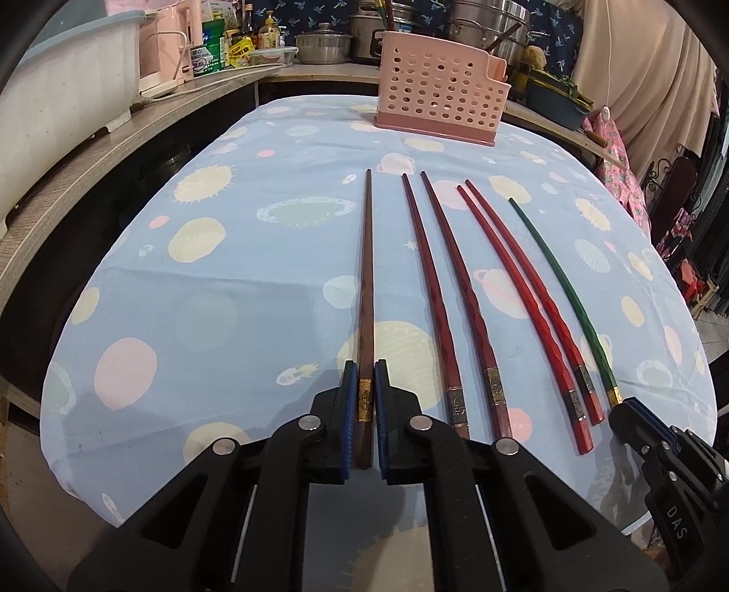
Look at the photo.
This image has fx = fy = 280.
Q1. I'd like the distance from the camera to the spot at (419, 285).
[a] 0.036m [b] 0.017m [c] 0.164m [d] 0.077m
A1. [c] 0.164m

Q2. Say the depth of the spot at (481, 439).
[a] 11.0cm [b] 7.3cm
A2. [a] 11.0cm

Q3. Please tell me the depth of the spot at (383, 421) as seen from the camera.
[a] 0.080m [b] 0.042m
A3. [a] 0.080m

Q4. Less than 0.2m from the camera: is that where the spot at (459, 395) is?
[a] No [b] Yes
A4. [b] Yes

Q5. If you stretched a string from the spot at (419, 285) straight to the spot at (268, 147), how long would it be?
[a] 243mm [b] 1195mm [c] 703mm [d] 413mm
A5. [a] 243mm

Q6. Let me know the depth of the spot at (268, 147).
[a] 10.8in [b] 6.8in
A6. [a] 10.8in

